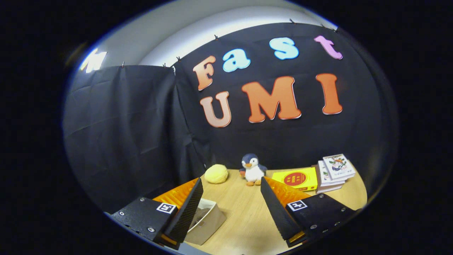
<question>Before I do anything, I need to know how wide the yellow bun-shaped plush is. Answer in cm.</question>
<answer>16.0</answer>
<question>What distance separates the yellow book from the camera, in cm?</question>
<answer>50.7</answer>
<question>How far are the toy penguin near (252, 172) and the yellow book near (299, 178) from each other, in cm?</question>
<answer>28.8</answer>
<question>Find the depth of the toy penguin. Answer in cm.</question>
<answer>65.7</answer>
